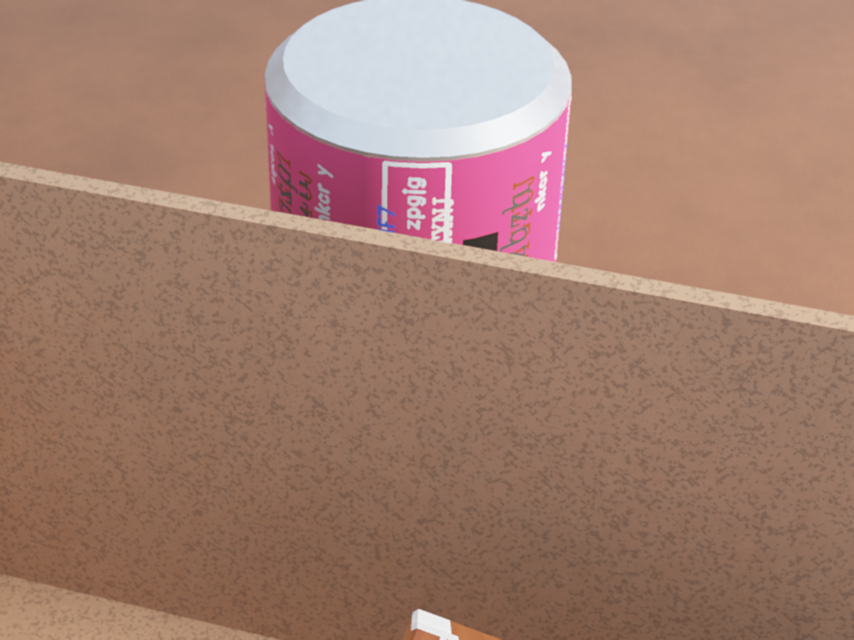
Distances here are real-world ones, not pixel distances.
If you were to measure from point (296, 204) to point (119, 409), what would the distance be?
57 mm

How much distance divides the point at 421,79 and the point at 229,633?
13.5cm

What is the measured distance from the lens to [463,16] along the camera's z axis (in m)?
0.357

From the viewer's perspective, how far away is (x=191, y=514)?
1.148 feet

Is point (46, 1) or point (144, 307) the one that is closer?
point (144, 307)

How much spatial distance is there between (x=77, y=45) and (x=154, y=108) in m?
0.055

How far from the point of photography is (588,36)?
60.7 cm

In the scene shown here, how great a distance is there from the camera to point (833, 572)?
309mm

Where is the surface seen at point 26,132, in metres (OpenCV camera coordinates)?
(-0.136, -0.064, 0.543)

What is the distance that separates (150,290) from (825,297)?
242 millimetres

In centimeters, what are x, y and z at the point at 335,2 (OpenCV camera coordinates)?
(-3.6, -12.4, 62.4)

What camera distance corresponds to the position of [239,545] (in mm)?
352

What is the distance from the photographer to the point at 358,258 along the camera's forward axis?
294 mm

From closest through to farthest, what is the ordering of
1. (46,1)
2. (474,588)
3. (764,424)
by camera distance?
(764,424) → (474,588) → (46,1)

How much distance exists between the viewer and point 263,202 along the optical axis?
1.686 feet

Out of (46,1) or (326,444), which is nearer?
(326,444)

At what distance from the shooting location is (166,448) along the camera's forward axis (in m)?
0.339

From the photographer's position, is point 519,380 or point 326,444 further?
point 326,444

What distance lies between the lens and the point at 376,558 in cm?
34.2

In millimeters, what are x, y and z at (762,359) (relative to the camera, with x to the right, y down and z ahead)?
(60, 7, 283)

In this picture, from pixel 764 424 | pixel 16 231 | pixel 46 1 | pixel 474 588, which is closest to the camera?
pixel 764 424

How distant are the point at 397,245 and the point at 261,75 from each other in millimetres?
301

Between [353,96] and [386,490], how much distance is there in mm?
81
